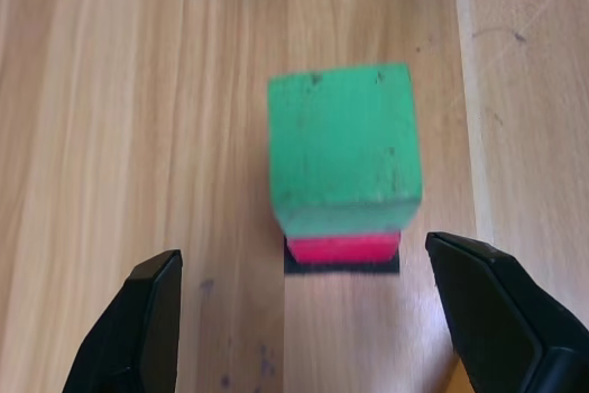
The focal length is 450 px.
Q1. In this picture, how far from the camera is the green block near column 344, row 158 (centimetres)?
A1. 11.9

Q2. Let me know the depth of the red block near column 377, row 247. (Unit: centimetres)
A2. 16.5

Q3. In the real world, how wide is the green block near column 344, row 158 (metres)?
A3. 0.039

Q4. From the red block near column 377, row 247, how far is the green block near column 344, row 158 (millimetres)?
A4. 56

